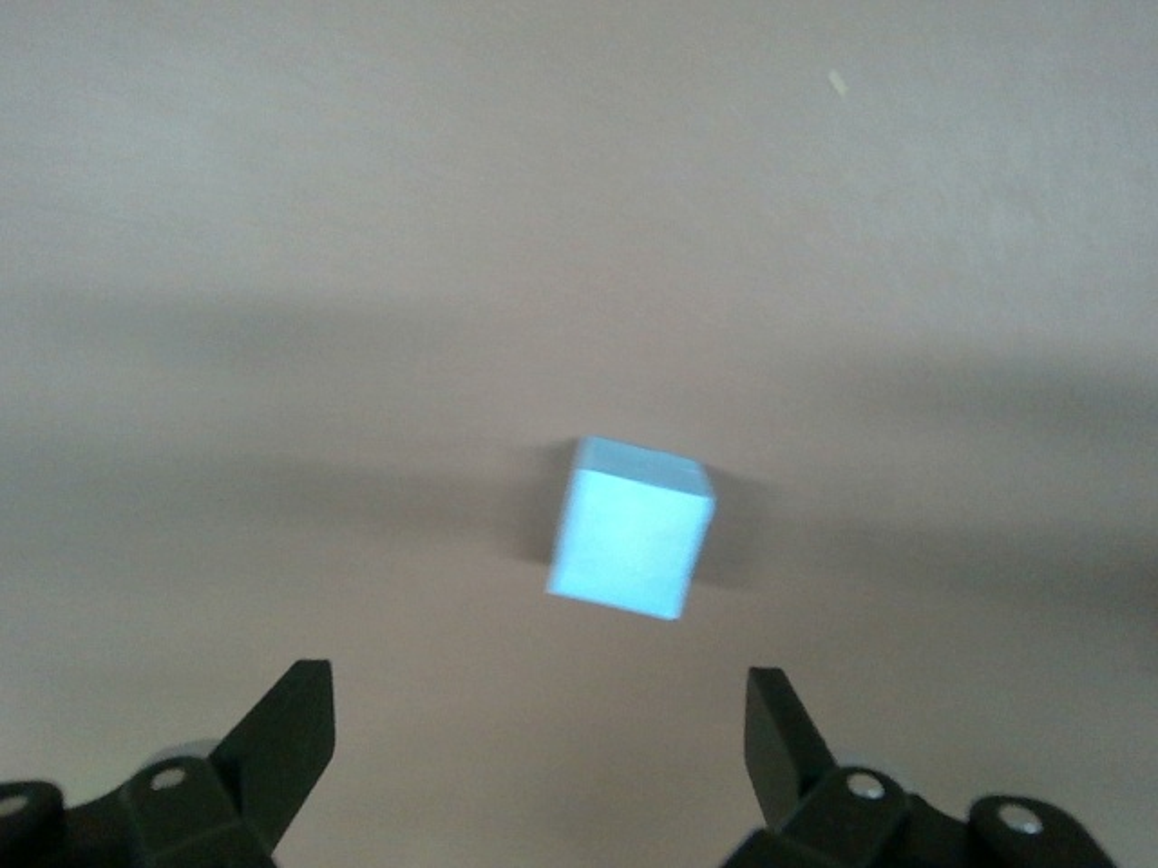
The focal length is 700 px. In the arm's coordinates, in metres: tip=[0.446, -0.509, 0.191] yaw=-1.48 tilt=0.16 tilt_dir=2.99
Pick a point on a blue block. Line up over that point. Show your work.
Blue block: at (637, 510)
Where the gripper would land: (571, 514)
Offset right in the image ≈ 0.028 m
Offset up in the image ≈ 0.001 m
Image right, in the arm's axes = (cos(yaw), sin(yaw)) = (cos(-1.48), sin(-1.48)) = (0.091, -0.996)
Image up, in the arm's axes = (-sin(yaw), cos(yaw)) = (0.996, 0.091)
Move = offset right * image right + offset up * image up = 0.028 * (0.091, -0.996) + 0.001 * (0.996, 0.091) = (0.004, -0.028) m
Goal = tip + move = (0.446, -0.509) + (0.004, -0.028) = (0.450, -0.537) m
Length of the move = sqrt(0.004^2 + (-0.028)^2) = 0.028 m
Already lined up (within 0.02 m)? 0.028 >= 0.02, so no
